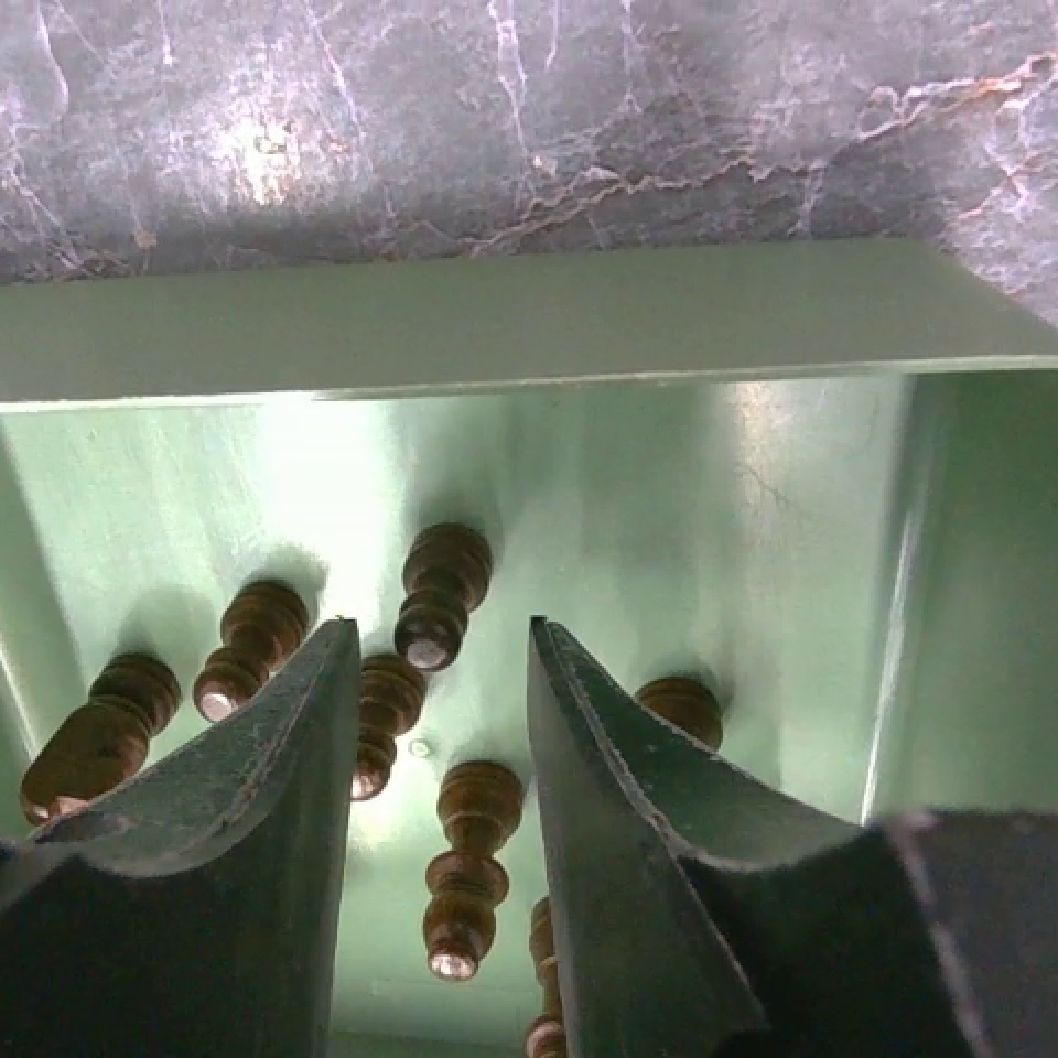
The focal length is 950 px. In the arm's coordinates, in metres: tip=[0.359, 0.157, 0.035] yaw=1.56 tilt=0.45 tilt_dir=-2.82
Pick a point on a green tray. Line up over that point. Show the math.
Green tray: at (799, 468)
Spot straight below the gripper: (441, 643)
Error right in the picture: about 0.055 m
Error up in the picture: about 0.024 m
Picture right, in the arm's axes = (cos(yaw), sin(yaw)) = (cos(1.56), sin(1.56)) = (0.011, 1.000)
Picture up, in the arm's axes = (-sin(yaw), cos(yaw)) = (-1.000, 0.011)
Move = error right * picture right + error up * picture up = 0.055 * (0.011, 1.000) + 0.024 * (-1.000, 0.011) = (-0.023, 0.055) m
Target = tip + move = (0.359, 0.157) + (-0.023, 0.055) = (0.336, 0.212) m
Distance to move = sqrt((-0.023)^2 + 0.055^2) = 0.060 m
Lined up already (within 0.02 m)? 0.060 >= 0.02, so no
